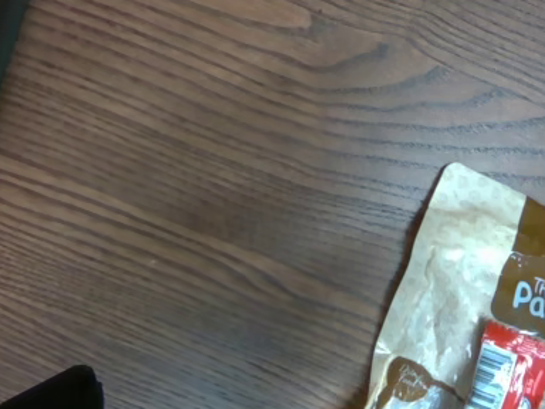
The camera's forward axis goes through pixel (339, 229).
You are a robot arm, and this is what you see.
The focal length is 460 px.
Q1. Assuming camera axes x right, y down, z forward, what's the position vector of the barcode with respect to the gripper fingertips, in cm?
A1. (7.3, 2.5, 11.4)

Q2. Give the vector from the gripper fingertips to the snack pouch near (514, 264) in cm, in the camera frame with x right, y down, z forward.
A2. (8.5, -1.7, 12.4)

